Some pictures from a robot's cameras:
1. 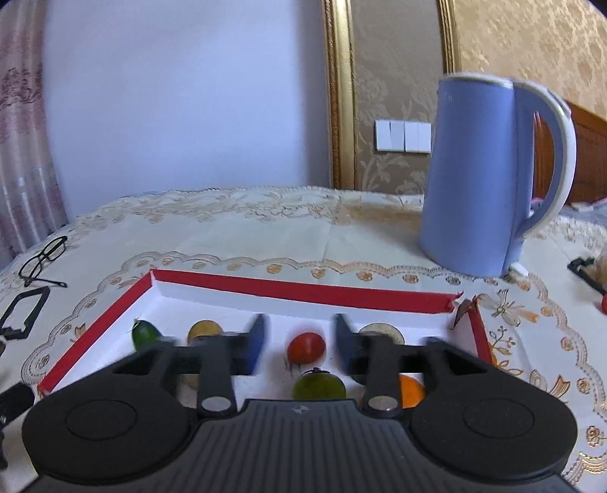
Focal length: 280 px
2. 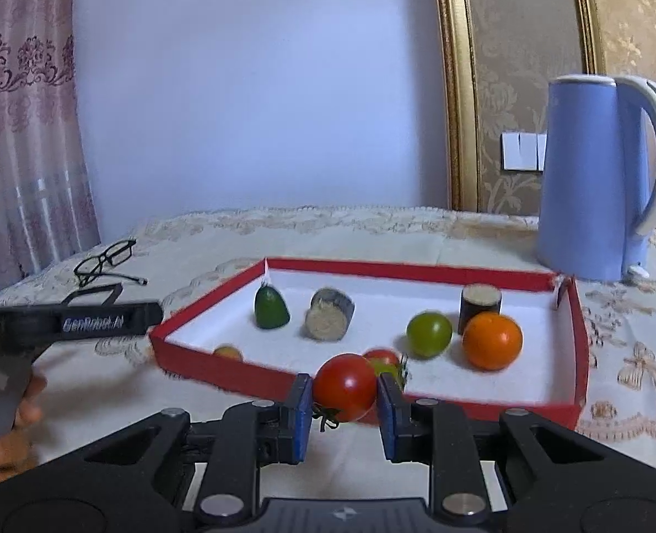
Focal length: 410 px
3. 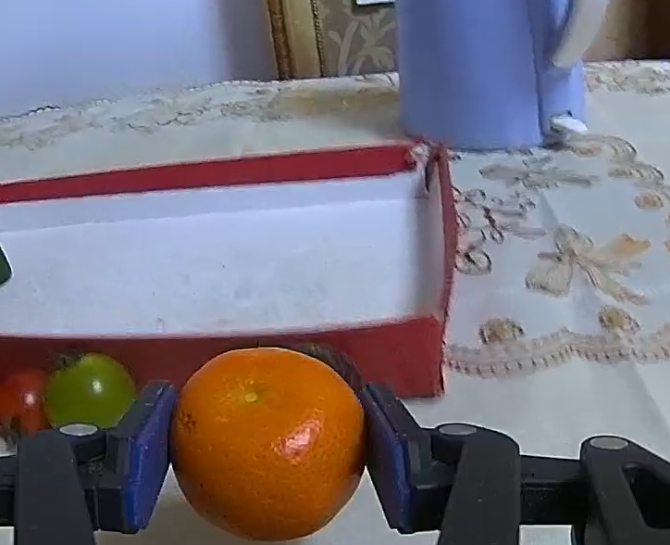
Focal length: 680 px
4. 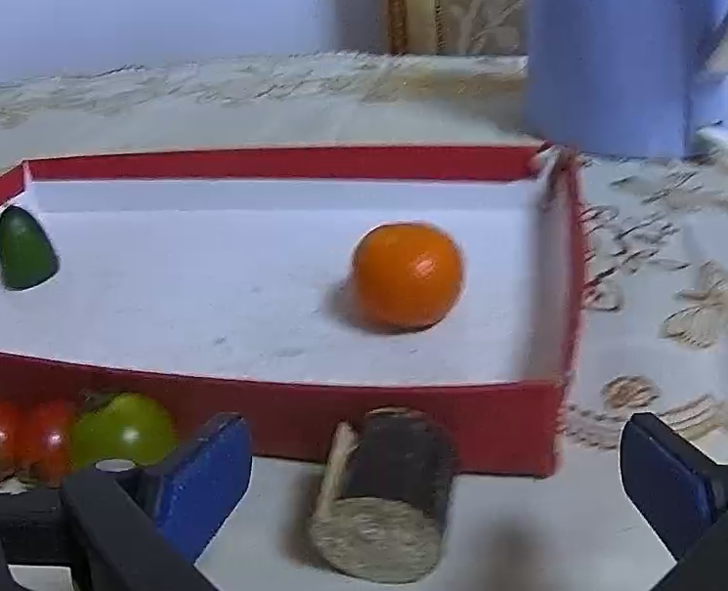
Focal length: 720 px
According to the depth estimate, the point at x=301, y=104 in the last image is 0.583 m from the camera.
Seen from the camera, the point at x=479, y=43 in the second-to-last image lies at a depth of 0.455 m.
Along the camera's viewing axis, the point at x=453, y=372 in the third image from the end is 0.279 m out.
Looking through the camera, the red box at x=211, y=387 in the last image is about 0.207 m away.
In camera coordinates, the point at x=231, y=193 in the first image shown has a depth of 0.618 m.
